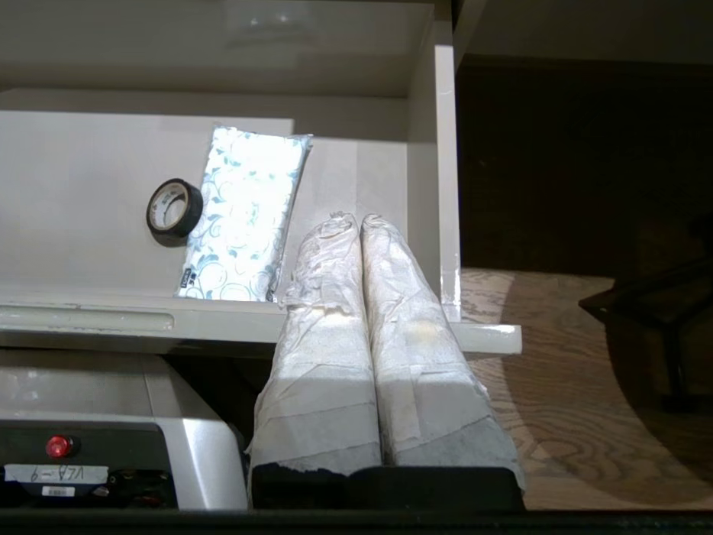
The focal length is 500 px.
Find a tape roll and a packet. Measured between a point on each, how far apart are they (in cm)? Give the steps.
Tape roll: at (175, 209), depth ≈ 53.3 cm
Packet: at (244, 215), depth ≈ 50.2 cm
Offset in the image plane ≈ 8.0 cm
Depth offset = 53.3 − 50.2 = 3.1 cm
Total distance = √(offset in the image plane² + depth offset²) = √(8.0² + 3.1²) = 8.6 cm
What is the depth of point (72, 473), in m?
0.61
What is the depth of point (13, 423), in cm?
62.1
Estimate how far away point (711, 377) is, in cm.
88.6
